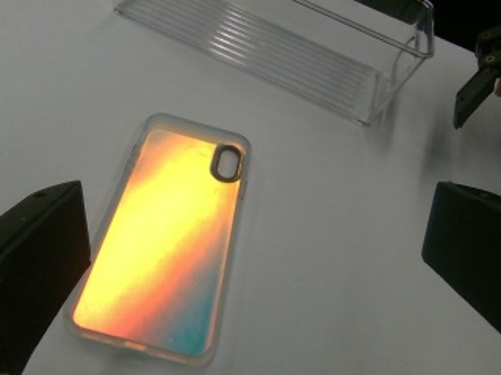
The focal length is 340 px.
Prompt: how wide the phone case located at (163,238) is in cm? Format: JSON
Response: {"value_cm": 7.5}

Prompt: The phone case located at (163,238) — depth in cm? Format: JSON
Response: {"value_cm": 19.4}

